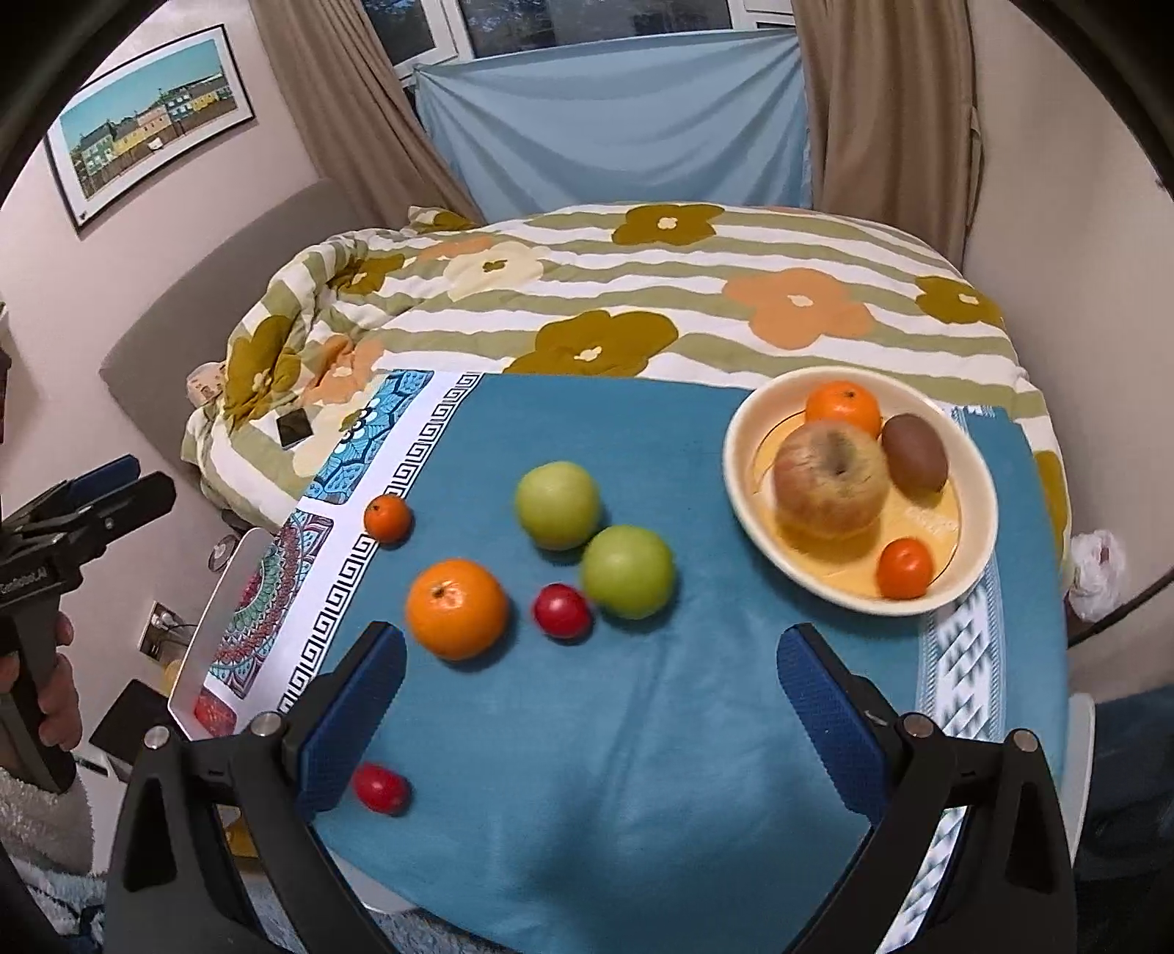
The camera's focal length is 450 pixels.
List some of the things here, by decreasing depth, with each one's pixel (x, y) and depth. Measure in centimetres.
- striped floral blanket: [715, 295]; 75.5 cm
- orange fruit: [387, 519]; 31.6 cm
- yellow bowl: [752, 425]; 29.9 cm
- green apple: [557, 503]; 26.8 cm
- orange fruit: [847, 401]; 26.1 cm
- red radish: [559, 610]; 24.8 cm
- brown kiwi: [918, 463]; 24.0 cm
- orange fruit: [456, 609]; 23.8 cm
- green apple: [628, 571]; 23.1 cm
- red-yellow apple: [831, 479]; 21.5 cm
- orange fruit: [905, 569]; 20.3 cm
- blue cloth: [654, 785]; 20.2 cm
- red radish: [381, 789]; 20.0 cm

